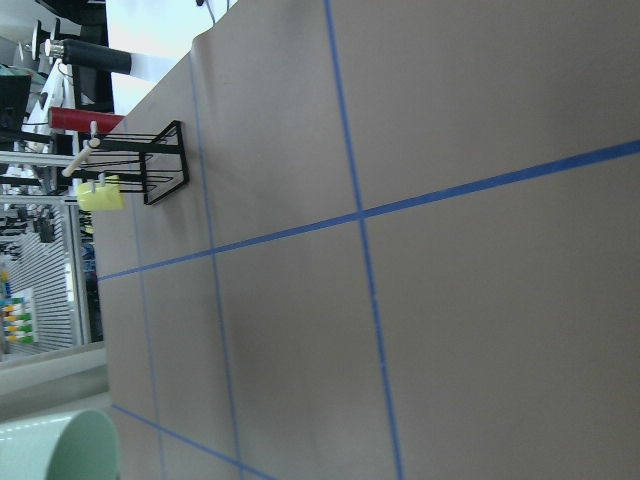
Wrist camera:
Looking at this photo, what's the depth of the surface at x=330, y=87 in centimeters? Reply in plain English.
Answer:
60.5 cm from the camera.
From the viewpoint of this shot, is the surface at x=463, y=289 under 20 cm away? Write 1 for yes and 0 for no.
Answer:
0
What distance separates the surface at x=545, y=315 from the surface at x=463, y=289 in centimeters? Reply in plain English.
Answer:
About 8.4 cm apart.
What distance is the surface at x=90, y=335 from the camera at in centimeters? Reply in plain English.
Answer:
205.8 cm, roughly.
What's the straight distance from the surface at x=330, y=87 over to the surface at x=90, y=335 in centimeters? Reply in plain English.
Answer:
Best guess: 189.5 cm.
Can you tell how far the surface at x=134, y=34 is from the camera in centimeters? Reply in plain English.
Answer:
Around 140.8 cm.
